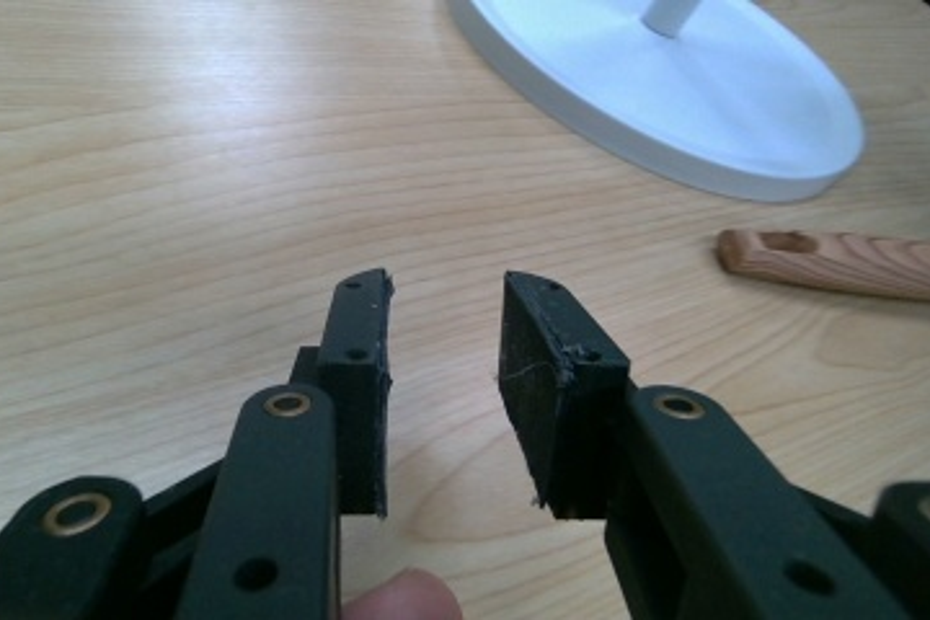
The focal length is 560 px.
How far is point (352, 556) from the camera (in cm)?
10.5
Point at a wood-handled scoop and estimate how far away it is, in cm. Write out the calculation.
Pixel: (835, 262)
Edge pixels: (825, 288), (831, 234)
Apparent size = √((831 − 825)² + (288 − 234)²) = 54 px
Actual size ≈ 1.8 cm
Distance = focal length × actual size ÷ apparent size = 560 × 1.8 ÷ 54 = 18.7 cm
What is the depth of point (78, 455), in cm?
10.2
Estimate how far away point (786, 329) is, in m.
0.18
